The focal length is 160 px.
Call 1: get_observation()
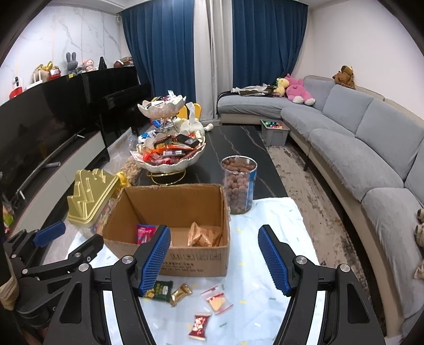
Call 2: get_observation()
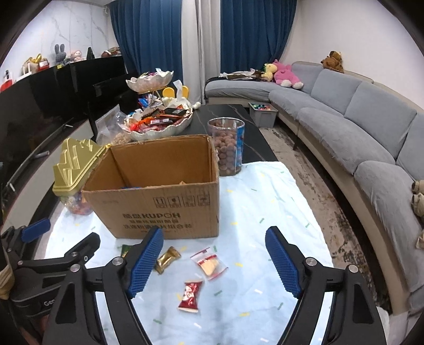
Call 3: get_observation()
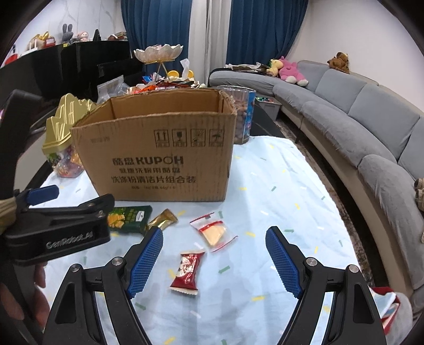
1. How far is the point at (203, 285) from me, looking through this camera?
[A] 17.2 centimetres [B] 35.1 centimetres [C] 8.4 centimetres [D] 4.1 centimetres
[A]
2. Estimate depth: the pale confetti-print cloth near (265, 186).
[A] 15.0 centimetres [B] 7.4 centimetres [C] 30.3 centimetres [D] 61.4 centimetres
[C]
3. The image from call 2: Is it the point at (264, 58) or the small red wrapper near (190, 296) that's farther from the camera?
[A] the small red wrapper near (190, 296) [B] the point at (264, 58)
[B]
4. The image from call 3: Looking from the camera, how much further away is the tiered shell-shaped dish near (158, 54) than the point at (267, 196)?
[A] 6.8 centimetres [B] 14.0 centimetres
[B]
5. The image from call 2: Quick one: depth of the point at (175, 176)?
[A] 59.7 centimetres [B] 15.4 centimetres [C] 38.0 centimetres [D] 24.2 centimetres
[C]
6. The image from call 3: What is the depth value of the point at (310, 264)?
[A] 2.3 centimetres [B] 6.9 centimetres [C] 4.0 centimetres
[B]
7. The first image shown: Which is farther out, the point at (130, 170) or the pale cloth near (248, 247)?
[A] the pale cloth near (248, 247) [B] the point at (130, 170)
[B]
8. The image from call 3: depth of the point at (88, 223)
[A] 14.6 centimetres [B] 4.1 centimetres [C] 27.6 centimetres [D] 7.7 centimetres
[D]
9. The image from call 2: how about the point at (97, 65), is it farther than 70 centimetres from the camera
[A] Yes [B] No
[A]
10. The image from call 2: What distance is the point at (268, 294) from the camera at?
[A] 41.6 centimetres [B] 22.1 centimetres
[B]
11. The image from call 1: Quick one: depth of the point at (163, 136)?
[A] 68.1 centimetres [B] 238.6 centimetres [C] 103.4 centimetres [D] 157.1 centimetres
[A]
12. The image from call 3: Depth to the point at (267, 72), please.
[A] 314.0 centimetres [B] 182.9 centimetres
[B]
